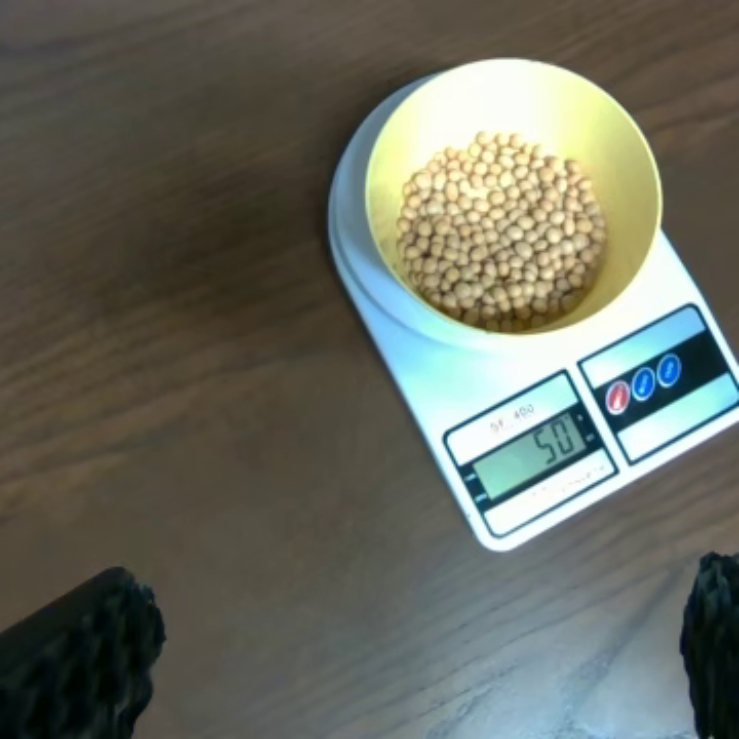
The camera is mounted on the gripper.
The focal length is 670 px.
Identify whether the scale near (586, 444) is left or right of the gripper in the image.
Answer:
right
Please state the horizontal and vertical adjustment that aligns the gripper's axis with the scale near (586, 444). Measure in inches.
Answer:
right 3.0 in, down 3.8 in
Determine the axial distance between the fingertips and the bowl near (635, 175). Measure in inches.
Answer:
8.5 in
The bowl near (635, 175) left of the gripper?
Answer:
no
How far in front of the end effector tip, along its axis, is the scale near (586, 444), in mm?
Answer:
196 mm
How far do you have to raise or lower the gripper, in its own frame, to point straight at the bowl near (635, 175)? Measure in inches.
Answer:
up 0.9 in
